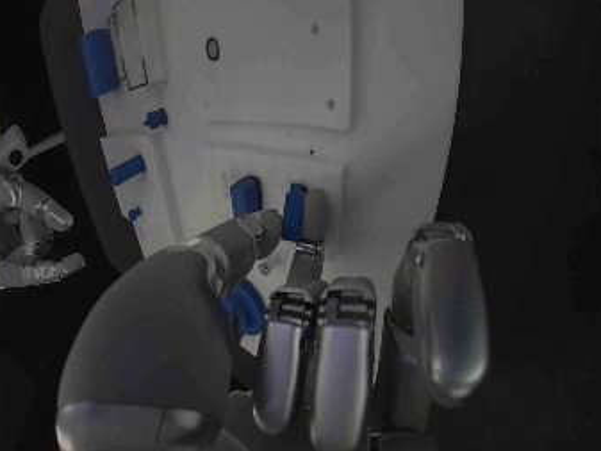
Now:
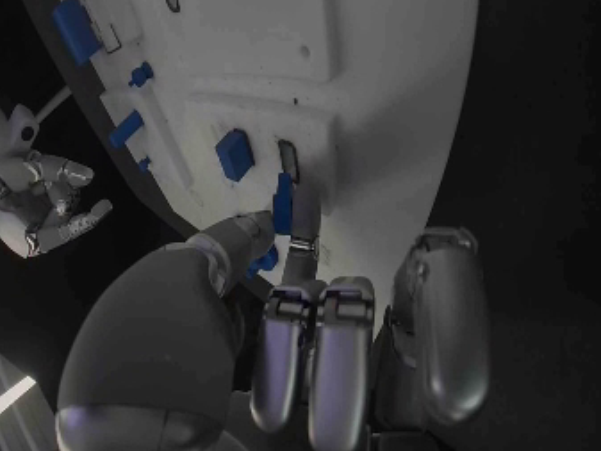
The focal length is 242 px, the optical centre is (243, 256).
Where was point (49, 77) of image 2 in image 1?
[41, 121]
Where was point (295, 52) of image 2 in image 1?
[322, 104]
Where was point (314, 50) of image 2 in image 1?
[339, 104]
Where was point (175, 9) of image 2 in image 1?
[214, 58]
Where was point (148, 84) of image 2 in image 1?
[160, 130]
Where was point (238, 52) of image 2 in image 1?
[267, 102]
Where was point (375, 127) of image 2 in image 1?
[380, 173]
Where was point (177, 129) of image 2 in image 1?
[179, 180]
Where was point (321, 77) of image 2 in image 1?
[342, 126]
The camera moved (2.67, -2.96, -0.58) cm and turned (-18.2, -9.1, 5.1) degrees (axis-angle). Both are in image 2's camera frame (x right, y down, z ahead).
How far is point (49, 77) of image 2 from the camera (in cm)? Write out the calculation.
Same point in image 1: (41, 121)
Lens distortion: too large to triangulate
Depth ≈ 86.6 cm
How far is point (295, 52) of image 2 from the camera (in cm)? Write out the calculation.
Same point in image 1: (322, 104)
Lens distortion: too large to triangulate
Depth ≈ 8.3 cm
